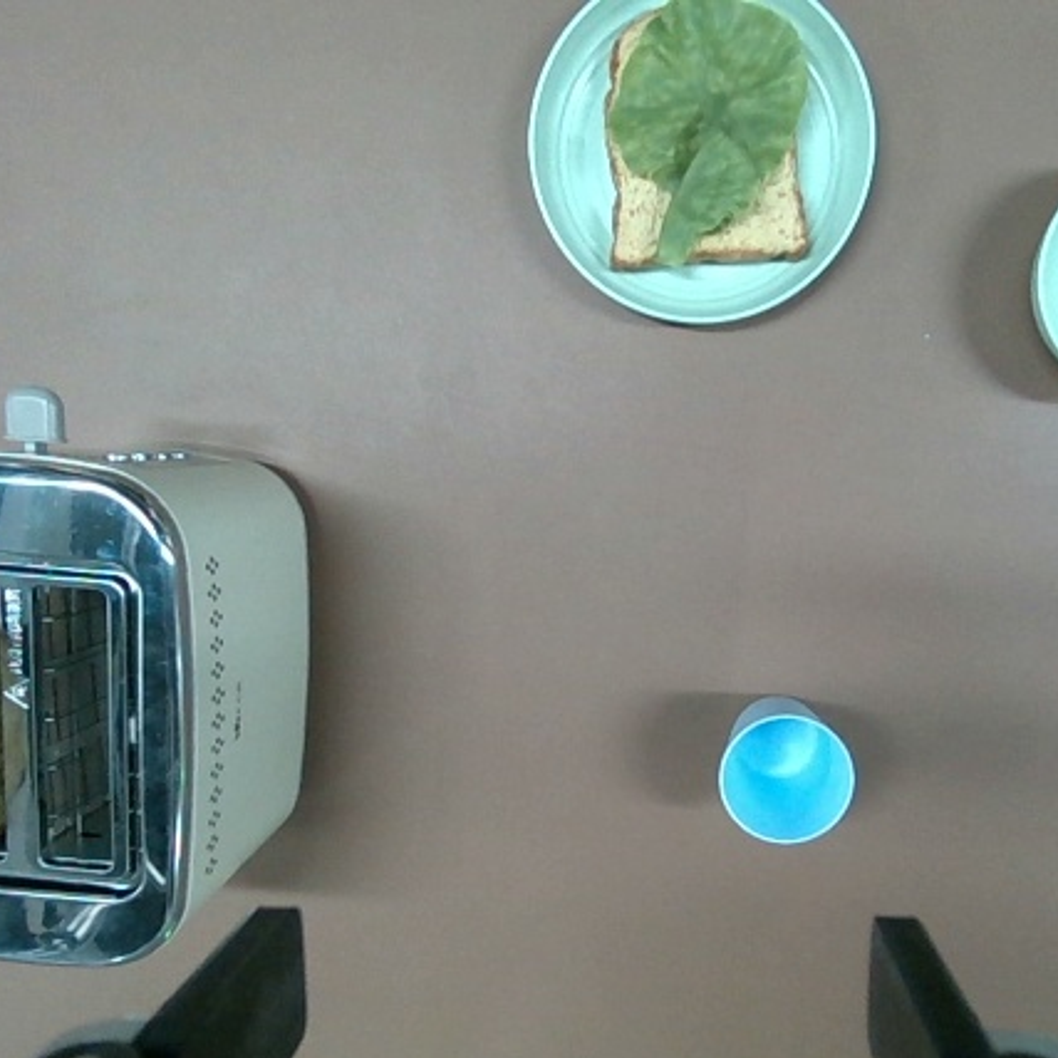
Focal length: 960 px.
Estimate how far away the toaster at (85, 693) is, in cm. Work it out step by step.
Real span ~ 25.2 cm
Opposite edges: (85, 457), (85, 965)
Span in pixels = 965 - 457 = 508 px
Distance from the camera = focal length * real span / span in pixels = 960 * 25.2 / 508 = 47.6 cm
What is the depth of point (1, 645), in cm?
44.7
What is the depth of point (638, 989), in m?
0.664
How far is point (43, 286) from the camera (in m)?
0.588
